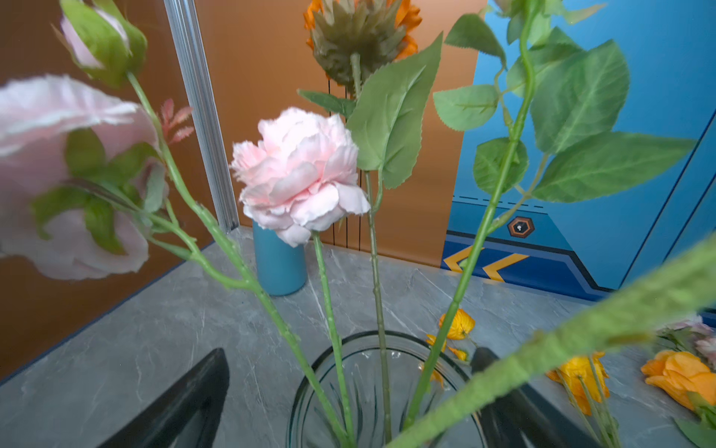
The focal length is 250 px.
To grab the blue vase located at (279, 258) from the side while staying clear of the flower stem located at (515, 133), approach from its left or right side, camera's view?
Left

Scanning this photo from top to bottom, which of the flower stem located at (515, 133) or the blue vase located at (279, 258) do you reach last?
The blue vase

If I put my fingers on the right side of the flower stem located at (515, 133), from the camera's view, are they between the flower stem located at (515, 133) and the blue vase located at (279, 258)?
No

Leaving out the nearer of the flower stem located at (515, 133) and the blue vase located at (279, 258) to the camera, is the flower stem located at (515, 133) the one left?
No

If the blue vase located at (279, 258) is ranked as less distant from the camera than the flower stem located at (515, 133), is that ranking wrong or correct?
Wrong

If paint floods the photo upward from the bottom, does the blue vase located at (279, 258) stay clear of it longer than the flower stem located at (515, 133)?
No

